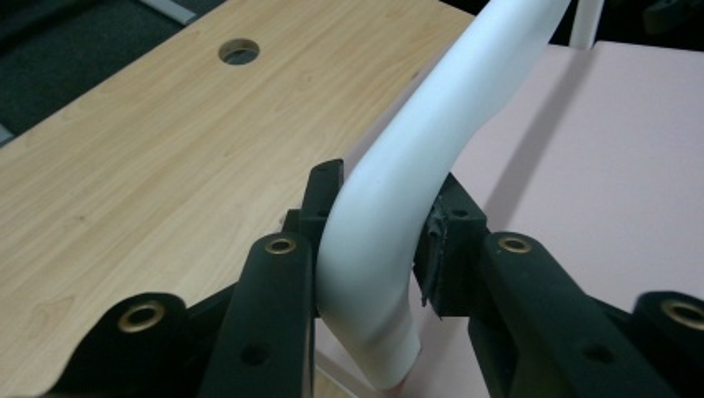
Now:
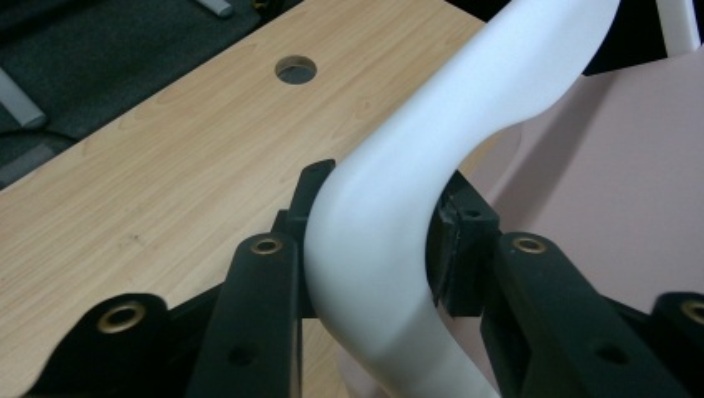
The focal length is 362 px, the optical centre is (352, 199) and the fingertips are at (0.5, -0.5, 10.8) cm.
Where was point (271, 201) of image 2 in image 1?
[215, 174]
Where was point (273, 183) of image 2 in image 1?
[217, 157]
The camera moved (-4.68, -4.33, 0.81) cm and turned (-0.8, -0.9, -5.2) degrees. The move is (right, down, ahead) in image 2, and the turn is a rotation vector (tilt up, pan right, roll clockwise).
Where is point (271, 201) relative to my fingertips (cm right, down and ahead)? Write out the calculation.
Match in image 1: (215, 174)
Lens distortion: small
With the camera's turn undone = (215, 174) rotated by (0.8, 0.9, 5.2) degrees = (224, 157)
Parallax in x = 224 - 271 = -47 px
Pixels from centre = 224 - 352 = -128 px
Depth = (focal length * move right - pixels from centre * move ahead) / parallax = (362 * (-4.68) - (-128) * 0.81) / (-47) = (-1694.16 - (-103.68)) / (-47) = -1590.48 / (-47) = 33.8 cm
Right of the camera = (x - centre x) * depth / focal length = (271 - 352) * 33.8 / 362 = -7.6 cm
Down from the camera = (y - centre y) * depth / focal length = (201 - 199) * 33.8 / 362 = 0.2 cm
Offset = (right, down, depth) - fingertips = (-7.6, 0.2, 33.8) - (0.5, -0.5, 10.8) = (-8.1, 0.7, 23.0) cm
Would the fingertips close on that exact spot? no
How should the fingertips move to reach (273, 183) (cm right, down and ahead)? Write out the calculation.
Match in image 1: (217, 157)
Lens distortion: small
With the camera's turn undone = (217, 157) rotated by (0.8, 0.9, 5.2) degrees = (228, 140)
Parallax in x = 228 - 273 = -45 px
Pixels from centre = 228 - 352 = -124 px
Depth = (focal length * move right - pixels from centre * move ahead) / parallax = (362 * (-4.68) - (-124) * 0.81) / (-45) = (-1694.16 - (-100.44)) / (-45) = -1593.72 / (-45) = 35.4 cm
Right of the camera = (x - centre x) * depth / focal length = (273 - 352) * 35.4 / 362 = -7.7 cm
Down from the camera = (y - centre y) * depth / focal length = (183 - 199) * 35.4 / 362 = -1.6 cm
Offset = (right, down, depth) - fingertips = (-7.7, -1.6, 35.4) - (0.5, -0.5, 10.8) = (-8.2, -1.1, 24.6) cm
Would the fingertips close on that exact spot? no
